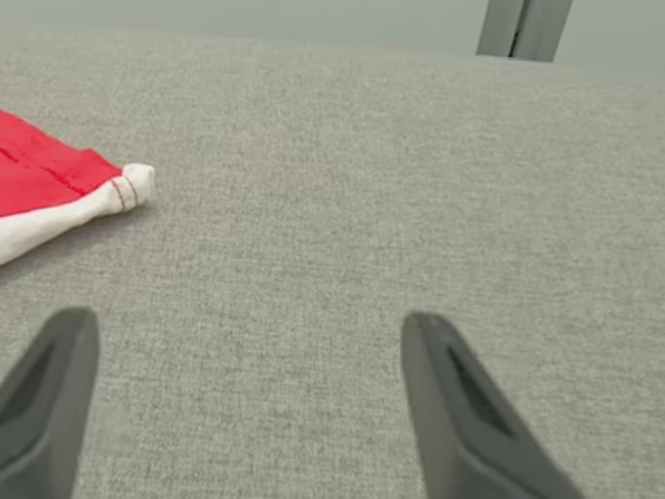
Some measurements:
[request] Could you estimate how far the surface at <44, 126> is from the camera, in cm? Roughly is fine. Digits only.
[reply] 32
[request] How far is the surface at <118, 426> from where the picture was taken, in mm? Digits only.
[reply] 198
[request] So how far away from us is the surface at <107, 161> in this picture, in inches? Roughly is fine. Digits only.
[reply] 11
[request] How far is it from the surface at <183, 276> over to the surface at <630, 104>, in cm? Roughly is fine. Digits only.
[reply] 27
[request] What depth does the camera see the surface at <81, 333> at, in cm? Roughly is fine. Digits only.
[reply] 9
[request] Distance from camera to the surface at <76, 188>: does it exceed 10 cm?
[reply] yep
